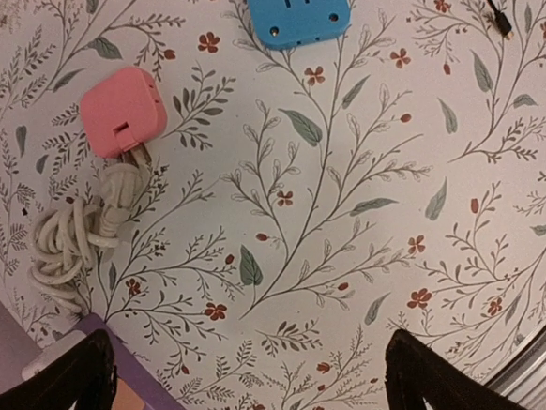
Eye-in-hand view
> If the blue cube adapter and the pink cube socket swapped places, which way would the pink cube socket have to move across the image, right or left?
right
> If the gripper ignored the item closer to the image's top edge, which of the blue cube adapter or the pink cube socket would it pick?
the pink cube socket
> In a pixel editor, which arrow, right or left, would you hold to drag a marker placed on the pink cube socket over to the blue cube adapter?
right
